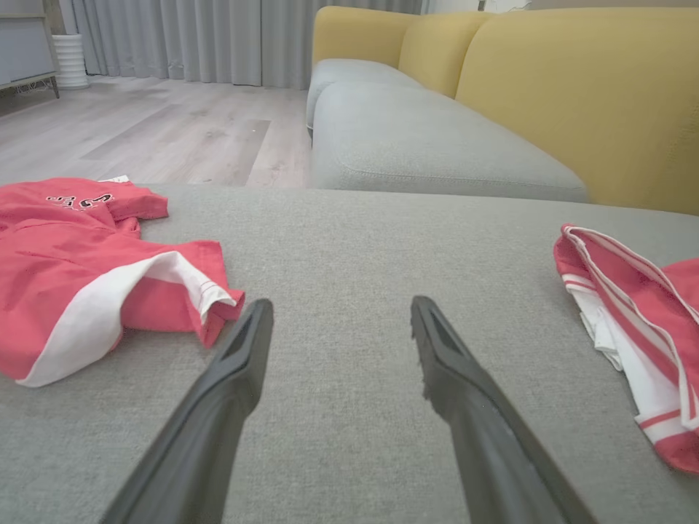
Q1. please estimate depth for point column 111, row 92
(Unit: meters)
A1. Its depth is about 2.703 m.

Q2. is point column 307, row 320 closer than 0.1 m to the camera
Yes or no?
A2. No.

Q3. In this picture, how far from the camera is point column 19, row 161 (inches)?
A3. Its depth is about 55.8 in.

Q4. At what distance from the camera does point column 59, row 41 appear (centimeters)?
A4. 246.8 cm or so.

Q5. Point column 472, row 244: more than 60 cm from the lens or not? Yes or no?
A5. No.

